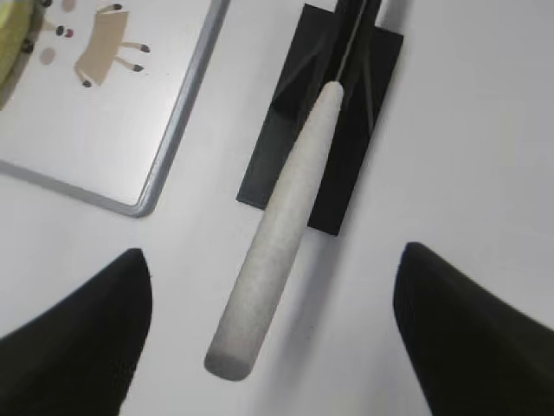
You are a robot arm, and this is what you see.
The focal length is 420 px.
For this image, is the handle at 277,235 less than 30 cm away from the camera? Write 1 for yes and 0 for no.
1
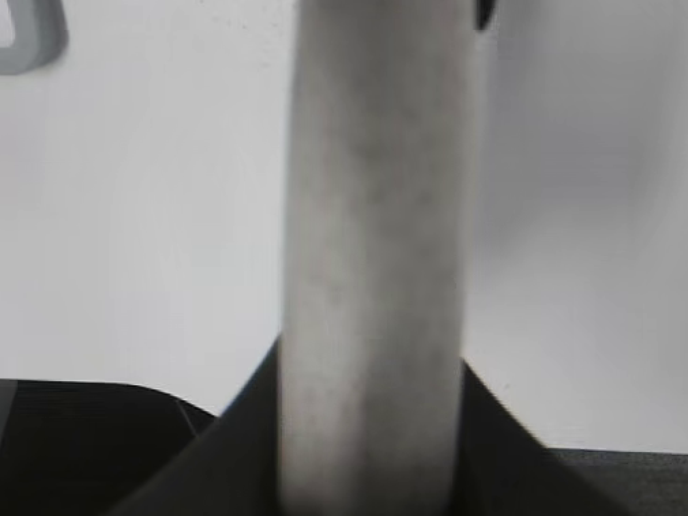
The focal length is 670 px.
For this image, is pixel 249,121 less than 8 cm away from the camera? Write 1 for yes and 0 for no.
0
